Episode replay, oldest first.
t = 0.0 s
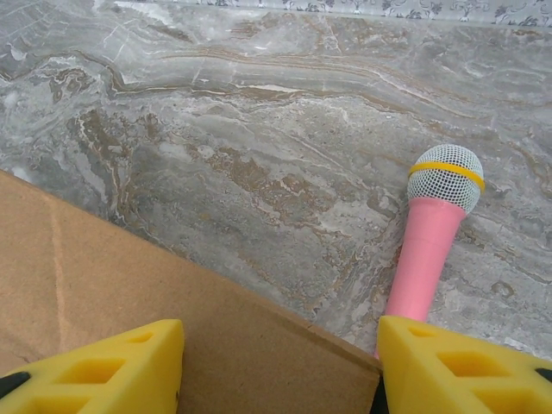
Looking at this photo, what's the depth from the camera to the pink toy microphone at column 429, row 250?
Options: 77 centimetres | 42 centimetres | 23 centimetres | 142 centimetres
23 centimetres
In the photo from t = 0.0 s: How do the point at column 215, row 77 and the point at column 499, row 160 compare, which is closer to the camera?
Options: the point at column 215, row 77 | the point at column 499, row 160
the point at column 499, row 160
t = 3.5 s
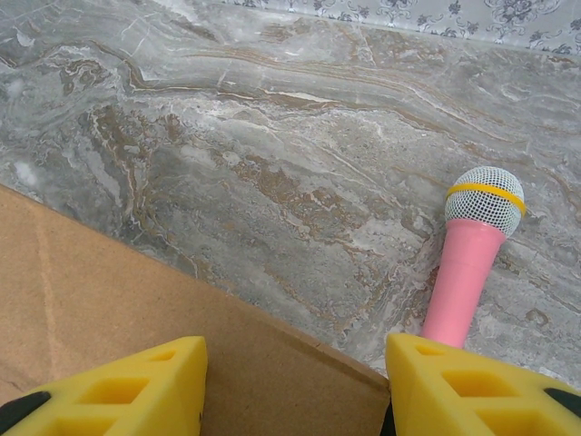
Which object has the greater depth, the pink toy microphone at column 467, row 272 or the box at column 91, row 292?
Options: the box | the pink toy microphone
the pink toy microphone
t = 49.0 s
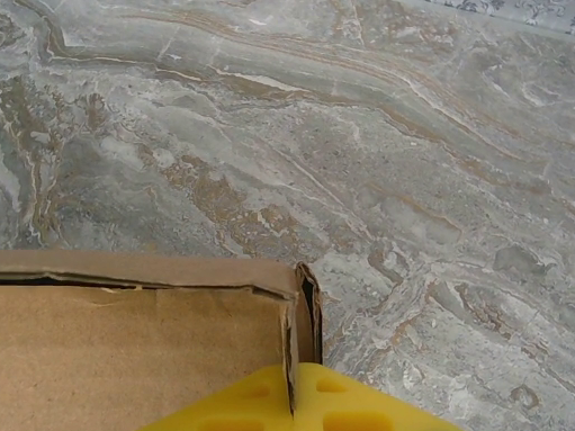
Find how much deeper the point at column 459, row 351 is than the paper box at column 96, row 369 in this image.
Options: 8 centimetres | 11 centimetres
11 centimetres
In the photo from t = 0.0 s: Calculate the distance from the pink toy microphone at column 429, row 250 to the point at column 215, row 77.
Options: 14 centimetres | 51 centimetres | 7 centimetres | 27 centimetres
27 centimetres
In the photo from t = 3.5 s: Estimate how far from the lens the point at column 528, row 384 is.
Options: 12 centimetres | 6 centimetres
6 centimetres
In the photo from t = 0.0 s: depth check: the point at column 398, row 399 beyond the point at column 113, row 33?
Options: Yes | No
No
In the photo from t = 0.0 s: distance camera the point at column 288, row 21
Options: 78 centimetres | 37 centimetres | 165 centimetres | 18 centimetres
37 centimetres
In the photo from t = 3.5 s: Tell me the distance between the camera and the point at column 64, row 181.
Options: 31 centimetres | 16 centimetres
31 centimetres
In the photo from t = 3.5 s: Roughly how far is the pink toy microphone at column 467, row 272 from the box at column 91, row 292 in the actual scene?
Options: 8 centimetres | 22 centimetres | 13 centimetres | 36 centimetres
22 centimetres
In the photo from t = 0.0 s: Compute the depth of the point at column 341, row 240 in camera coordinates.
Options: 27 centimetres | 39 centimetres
27 centimetres
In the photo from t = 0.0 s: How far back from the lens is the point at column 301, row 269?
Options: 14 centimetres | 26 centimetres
26 centimetres
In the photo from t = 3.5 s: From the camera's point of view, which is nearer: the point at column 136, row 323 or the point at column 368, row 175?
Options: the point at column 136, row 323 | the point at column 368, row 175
the point at column 136, row 323
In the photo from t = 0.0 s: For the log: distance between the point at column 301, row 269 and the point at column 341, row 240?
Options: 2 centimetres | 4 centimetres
4 centimetres
